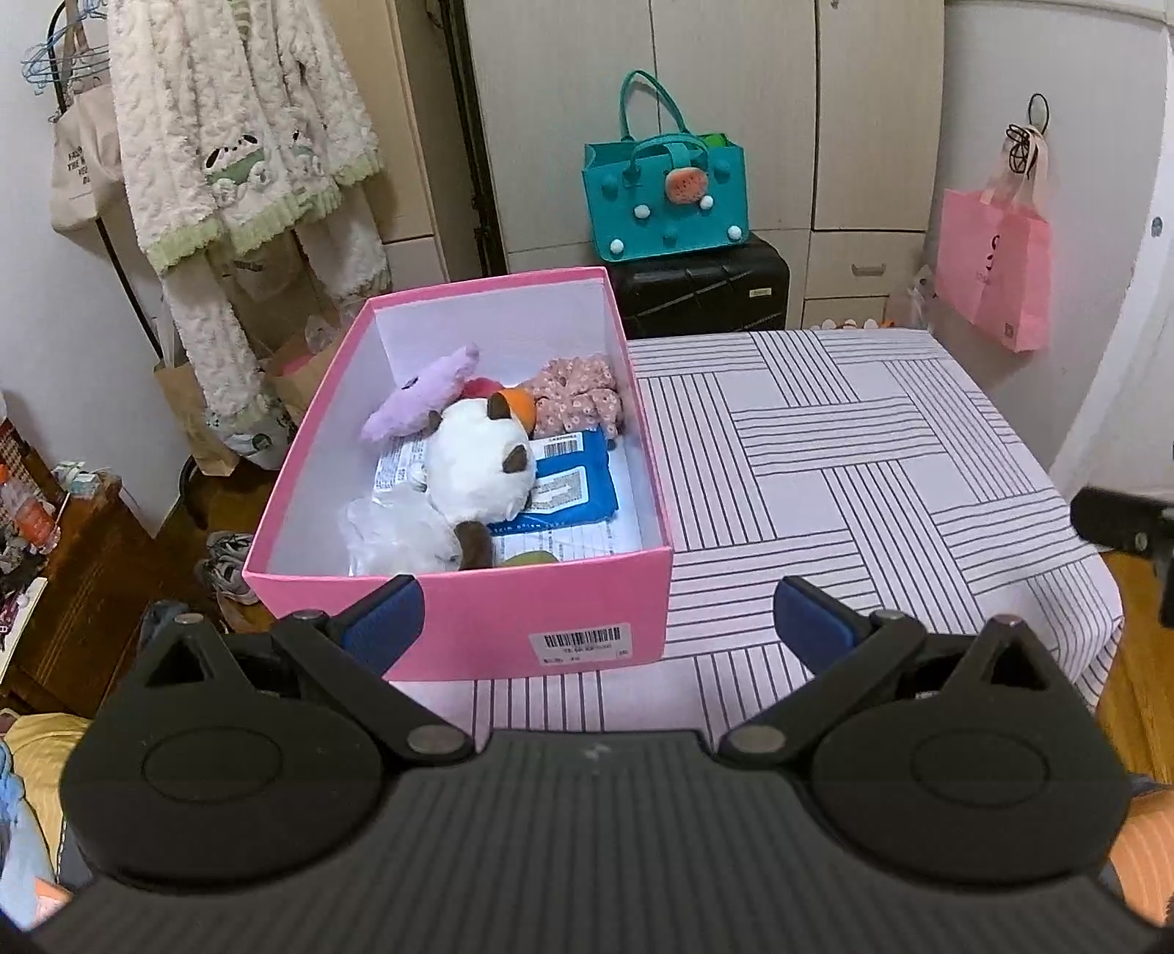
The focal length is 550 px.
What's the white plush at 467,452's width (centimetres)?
Just about 7.1 centimetres.
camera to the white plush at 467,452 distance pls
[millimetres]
Estimated at 327 millimetres.
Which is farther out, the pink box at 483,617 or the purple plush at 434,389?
The purple plush is the farther one.
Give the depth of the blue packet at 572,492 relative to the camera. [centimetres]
It's about 37.1 centimetres away.
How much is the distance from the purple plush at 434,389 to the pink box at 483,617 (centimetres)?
Best guess: 20.6 centimetres.
